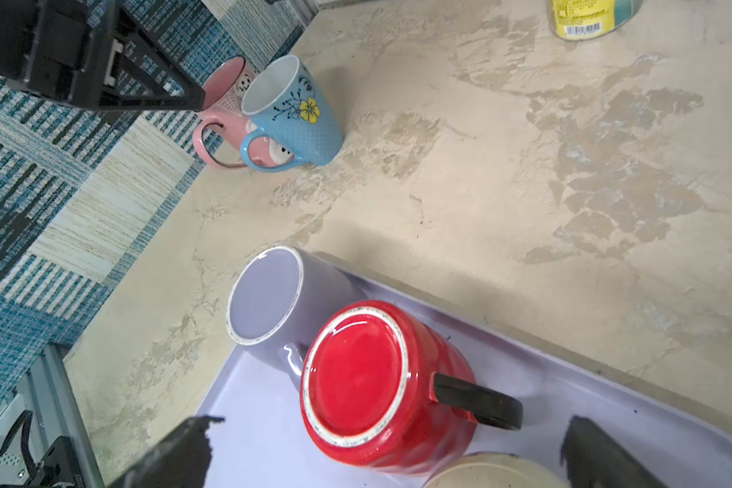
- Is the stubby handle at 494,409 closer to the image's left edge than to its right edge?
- no
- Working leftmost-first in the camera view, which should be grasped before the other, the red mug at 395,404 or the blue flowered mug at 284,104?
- the blue flowered mug
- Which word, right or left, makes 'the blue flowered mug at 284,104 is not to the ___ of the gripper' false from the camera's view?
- left
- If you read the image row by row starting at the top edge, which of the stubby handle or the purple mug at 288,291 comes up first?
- the purple mug
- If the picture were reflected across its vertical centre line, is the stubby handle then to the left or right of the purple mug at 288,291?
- left
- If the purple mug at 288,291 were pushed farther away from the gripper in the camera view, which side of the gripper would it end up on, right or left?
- left
